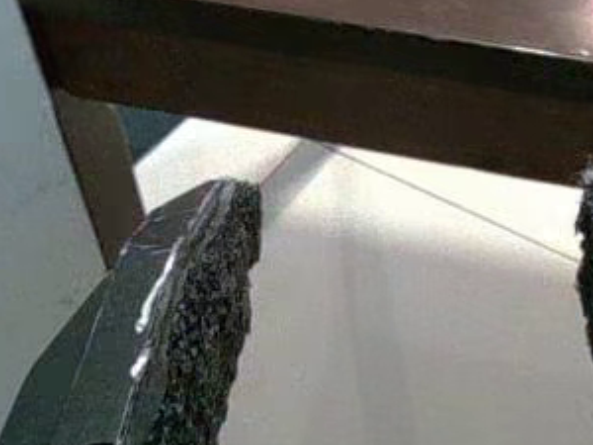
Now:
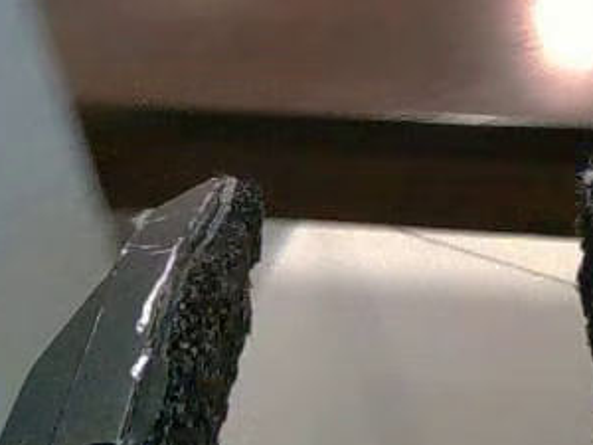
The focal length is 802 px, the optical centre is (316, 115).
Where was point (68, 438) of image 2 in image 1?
on the gripper
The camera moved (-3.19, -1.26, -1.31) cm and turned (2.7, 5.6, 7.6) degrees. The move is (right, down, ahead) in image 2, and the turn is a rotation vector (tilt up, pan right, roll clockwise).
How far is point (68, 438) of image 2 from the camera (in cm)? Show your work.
Match in image 1: it moves with the camera, so can't triangulate
Depth: about 6.8 cm
